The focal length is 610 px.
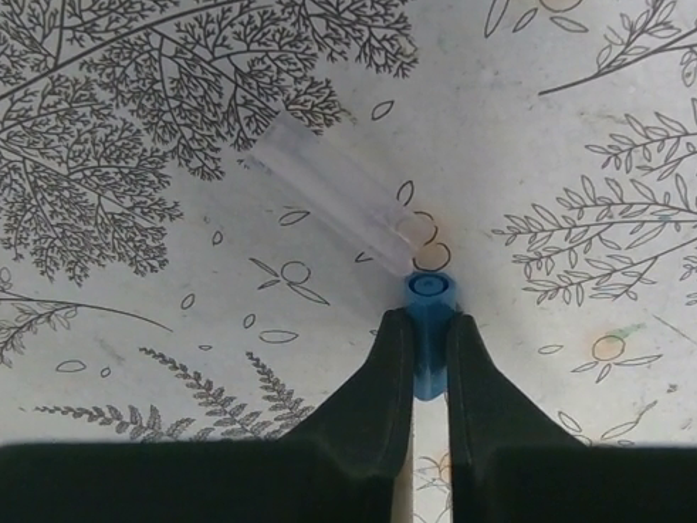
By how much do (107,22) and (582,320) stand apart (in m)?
0.121

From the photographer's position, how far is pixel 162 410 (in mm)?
182

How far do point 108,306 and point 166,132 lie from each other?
0.053 meters

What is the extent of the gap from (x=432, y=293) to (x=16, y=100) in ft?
0.316

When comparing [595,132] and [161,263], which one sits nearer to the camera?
[595,132]

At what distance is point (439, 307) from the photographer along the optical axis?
0.455 ft

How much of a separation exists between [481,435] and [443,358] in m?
0.034

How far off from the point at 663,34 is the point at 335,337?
102 millimetres

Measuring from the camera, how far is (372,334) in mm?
156

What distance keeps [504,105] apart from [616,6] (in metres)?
0.028

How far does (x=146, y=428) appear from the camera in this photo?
188mm

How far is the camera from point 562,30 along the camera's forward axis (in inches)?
4.28

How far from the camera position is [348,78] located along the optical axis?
0.398 ft

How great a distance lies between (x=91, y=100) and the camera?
0.134 metres

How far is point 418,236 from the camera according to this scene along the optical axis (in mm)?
138

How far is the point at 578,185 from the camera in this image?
0.409ft

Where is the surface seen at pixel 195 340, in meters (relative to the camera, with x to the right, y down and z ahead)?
(-0.038, 0.020, 0.166)

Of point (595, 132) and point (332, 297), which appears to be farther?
point (332, 297)

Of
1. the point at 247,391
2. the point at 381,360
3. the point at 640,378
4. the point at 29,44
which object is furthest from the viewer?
the point at 247,391

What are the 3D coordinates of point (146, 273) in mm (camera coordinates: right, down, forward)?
(-48, 3, 156)

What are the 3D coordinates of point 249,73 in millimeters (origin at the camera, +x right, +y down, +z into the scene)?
(-19, -37, 124)

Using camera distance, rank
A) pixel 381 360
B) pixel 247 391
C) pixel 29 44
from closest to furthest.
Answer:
pixel 381 360, pixel 29 44, pixel 247 391

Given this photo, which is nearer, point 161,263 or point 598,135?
point 598,135
